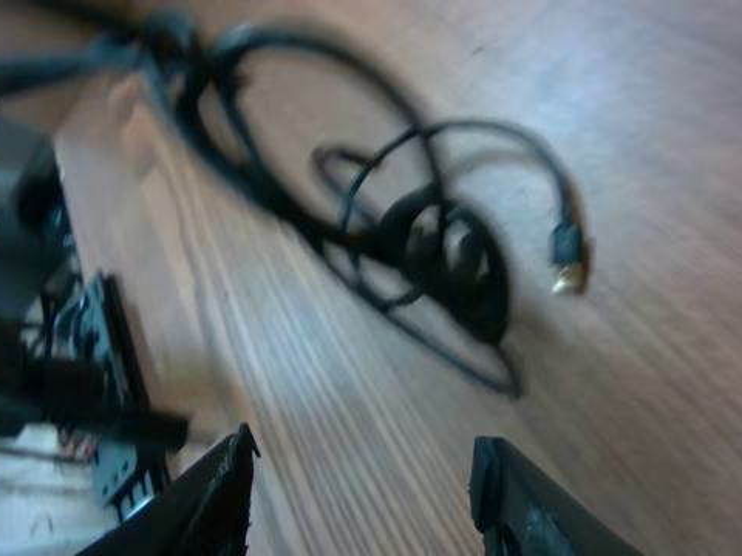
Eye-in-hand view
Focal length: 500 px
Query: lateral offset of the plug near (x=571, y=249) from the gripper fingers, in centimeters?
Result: Just about 10.3 centimeters right.
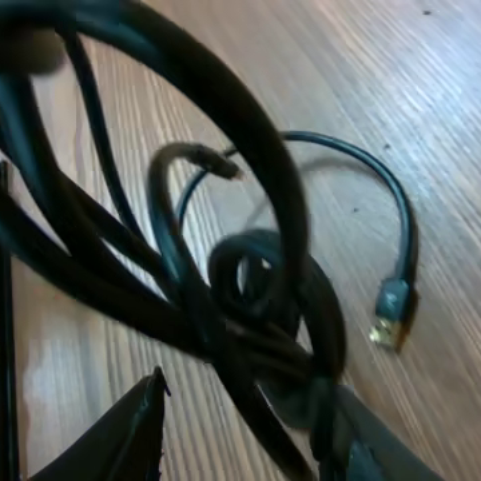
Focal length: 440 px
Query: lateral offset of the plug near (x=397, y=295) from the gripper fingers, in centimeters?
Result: Just about 7.3 centimeters right.
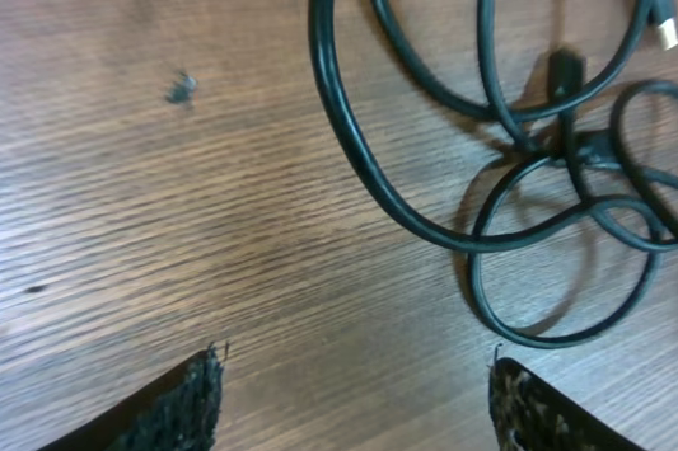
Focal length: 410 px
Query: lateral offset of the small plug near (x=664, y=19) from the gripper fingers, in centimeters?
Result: Just about 14.3 centimeters right.
